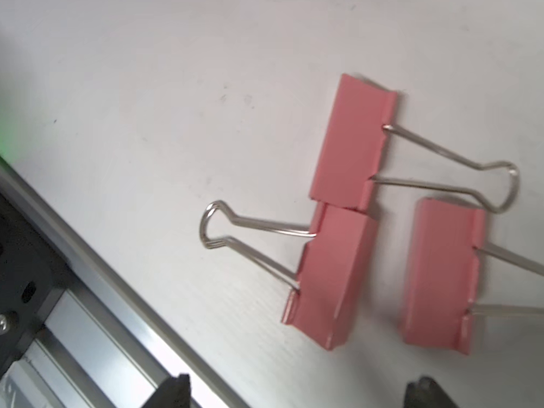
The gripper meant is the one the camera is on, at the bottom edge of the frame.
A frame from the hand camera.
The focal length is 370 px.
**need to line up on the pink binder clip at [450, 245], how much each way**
Right: 5.8cm and up: 0.8cm

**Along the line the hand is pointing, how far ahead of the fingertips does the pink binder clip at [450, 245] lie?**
5.2cm

